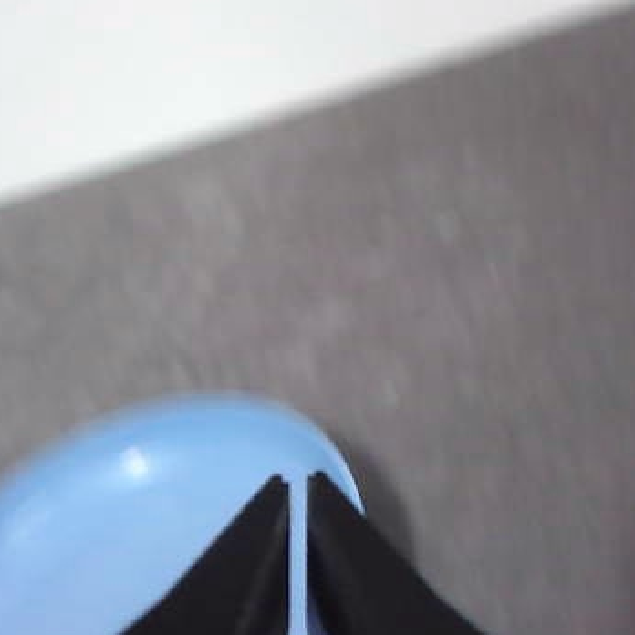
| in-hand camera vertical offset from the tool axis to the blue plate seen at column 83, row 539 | down 13.6 cm |
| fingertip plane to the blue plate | 17.1 cm |
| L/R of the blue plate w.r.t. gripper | left |
